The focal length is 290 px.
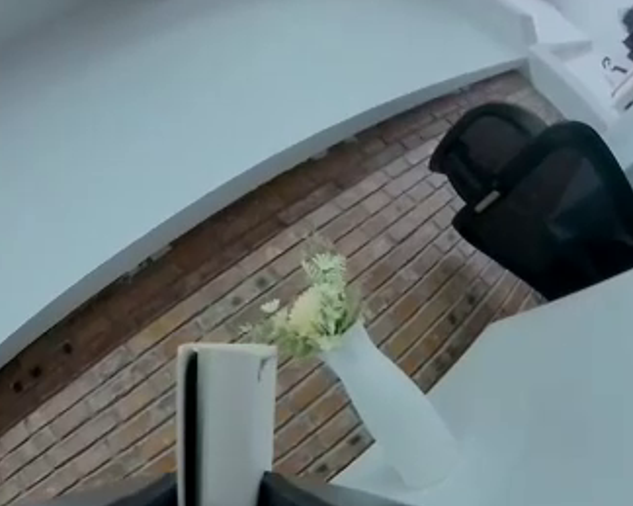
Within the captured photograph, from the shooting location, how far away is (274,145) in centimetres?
85.3

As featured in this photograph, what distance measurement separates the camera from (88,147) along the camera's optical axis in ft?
2.358

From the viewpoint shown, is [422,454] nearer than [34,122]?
Yes

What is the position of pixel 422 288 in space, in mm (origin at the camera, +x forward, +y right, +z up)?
(917, 322, -96)

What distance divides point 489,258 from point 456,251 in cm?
14.5

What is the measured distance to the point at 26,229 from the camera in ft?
1.825

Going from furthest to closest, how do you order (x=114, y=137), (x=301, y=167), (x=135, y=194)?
(x=301, y=167) → (x=114, y=137) → (x=135, y=194)

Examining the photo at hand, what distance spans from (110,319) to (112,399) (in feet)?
0.725

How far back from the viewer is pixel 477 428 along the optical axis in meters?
0.391

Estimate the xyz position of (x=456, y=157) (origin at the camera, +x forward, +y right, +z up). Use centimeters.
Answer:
(73.5, 33.6, 23.3)

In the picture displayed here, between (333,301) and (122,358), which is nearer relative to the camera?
(333,301)

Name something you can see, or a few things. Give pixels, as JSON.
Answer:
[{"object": "pale glasses case", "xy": [225, 419]}]

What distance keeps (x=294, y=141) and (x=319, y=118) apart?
14.6 centimetres

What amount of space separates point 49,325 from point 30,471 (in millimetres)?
425

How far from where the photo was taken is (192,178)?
2.424 ft

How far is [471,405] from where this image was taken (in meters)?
0.464

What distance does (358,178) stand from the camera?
1.059m

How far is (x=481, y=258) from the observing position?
104.1 centimetres
